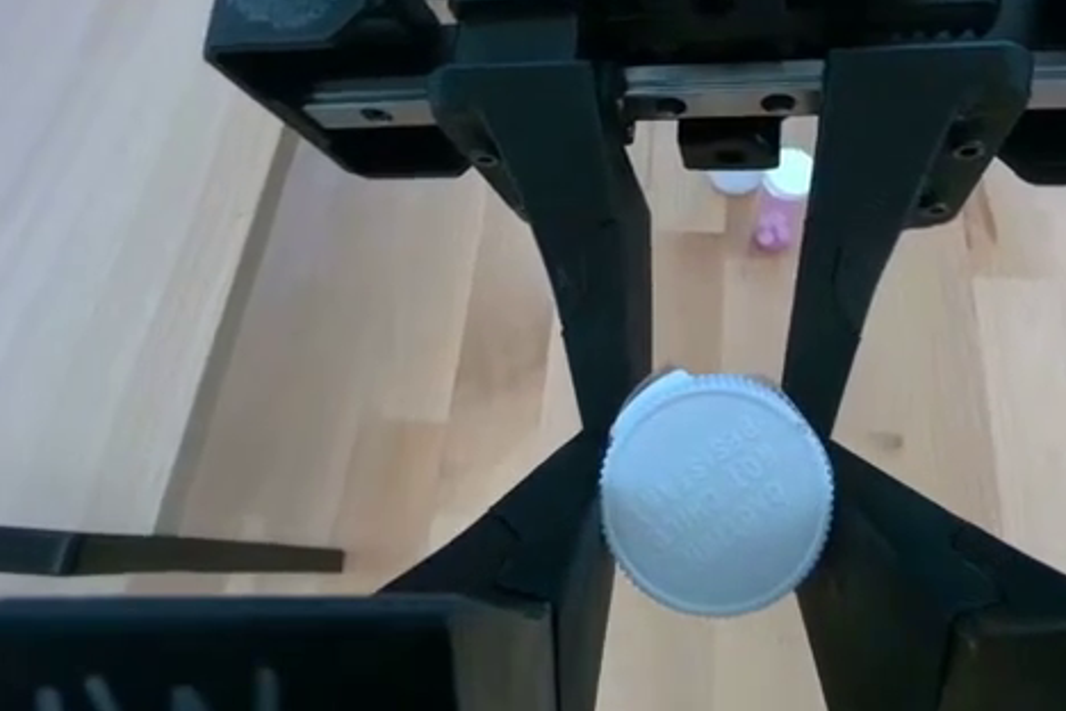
The estimated width of the pale bluish-white cap located at (716, 463) is 26 millimetres.
The estimated depth of the pale bluish-white cap located at (716, 463) from the camera is 85 millimetres.
